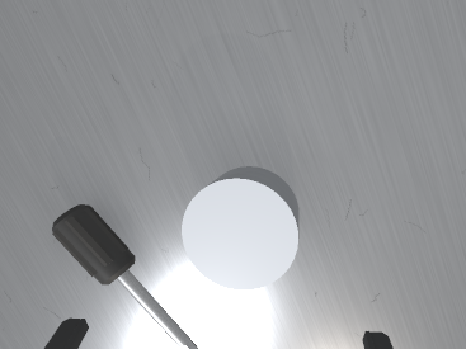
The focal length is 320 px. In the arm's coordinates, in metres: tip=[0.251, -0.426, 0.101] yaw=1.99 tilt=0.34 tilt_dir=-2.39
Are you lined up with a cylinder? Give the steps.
Cylinder: at (243, 229)
Spot straight below the gripper: (252, 252)
Offset right in the image ≈ -0.005 m
Offset up in the image ≈ 0.011 m
Image right, in the arm's axes = (cos(yaw), sin(yaw)) = (cos(1.99), sin(1.99)) = (-0.407, 0.913)
Image up, in the arm's axes = (-sin(yaw), cos(yaw)) = (-0.913, -0.407)
Move = offset right · image right + offset up · image up = -0.005 · (-0.407, 0.913) + 0.011 · (-0.913, -0.407) = (-0.008, -0.009) m
New position = tip + move = (0.251, -0.426) + (-0.008, -0.009) = (0.243, -0.435) m
Distance to move = √((-0.008)² + (-0.009)²) = 0.012 m
Lined up (within 0.02 m)? 0.012 < 0.02, so yes
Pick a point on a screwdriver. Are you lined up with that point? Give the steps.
Screwdriver: at (112, 264)
Spot straight below the gripper: (252, 252)
Offset right in the image ≈ -0.086 m
Offset up in the image ≈ -0.023 m
Image right, in the arm's axes = (cos(yaw), sin(yaw)) = (cos(1.99), sin(1.99)) = (-0.407, 0.913)
Image up, in the arm's axes = (-sin(yaw), cos(yaw)) = (-0.913, -0.407)
Move = offset right · image right + offset up · image up = -0.086 · (-0.407, 0.913) + (-0.023) · (-0.913, -0.407) = (0.056, -0.069) m
New position = tip + move = (0.251, -0.426) + (0.056, -0.069) = (0.307, -0.495) m
Distance to move = √(0.056² + (-0.069)²) = 0.089 m
Lined up (within 0.02 m)? 0.089 ≥ 0.02, so no
